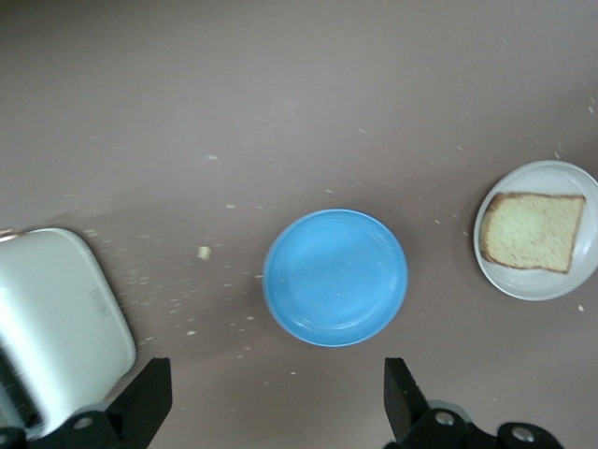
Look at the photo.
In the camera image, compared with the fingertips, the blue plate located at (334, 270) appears higher.
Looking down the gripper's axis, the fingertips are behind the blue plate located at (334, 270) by 0.35 m.
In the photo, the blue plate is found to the right of the gripper.
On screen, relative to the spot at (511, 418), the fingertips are higher.
